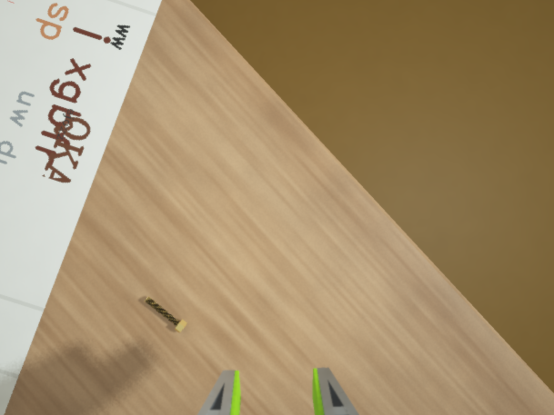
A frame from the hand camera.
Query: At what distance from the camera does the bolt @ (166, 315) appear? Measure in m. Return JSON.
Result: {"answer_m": 0.153}
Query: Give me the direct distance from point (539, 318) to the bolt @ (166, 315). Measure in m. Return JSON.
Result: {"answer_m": 1.109}
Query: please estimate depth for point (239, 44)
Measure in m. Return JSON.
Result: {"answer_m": 0.955}
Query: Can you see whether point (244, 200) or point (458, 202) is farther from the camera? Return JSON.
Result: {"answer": "point (458, 202)"}
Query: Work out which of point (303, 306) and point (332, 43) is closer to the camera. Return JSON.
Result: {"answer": "point (303, 306)"}
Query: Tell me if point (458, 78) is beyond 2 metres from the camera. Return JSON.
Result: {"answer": false}
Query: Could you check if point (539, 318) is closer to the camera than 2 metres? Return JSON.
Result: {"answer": true}
